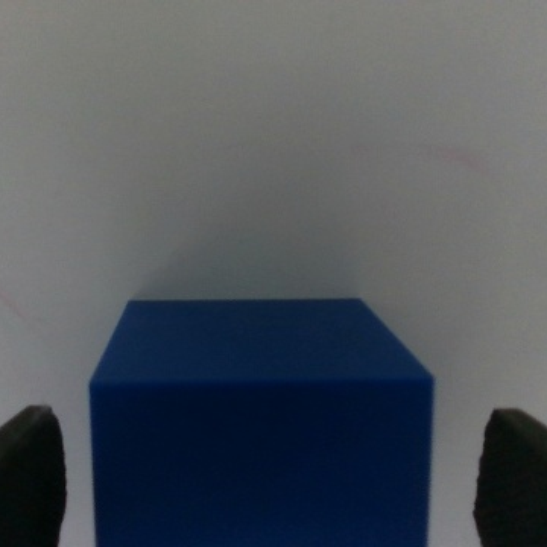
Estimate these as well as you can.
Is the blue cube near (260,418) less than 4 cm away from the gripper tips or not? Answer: yes
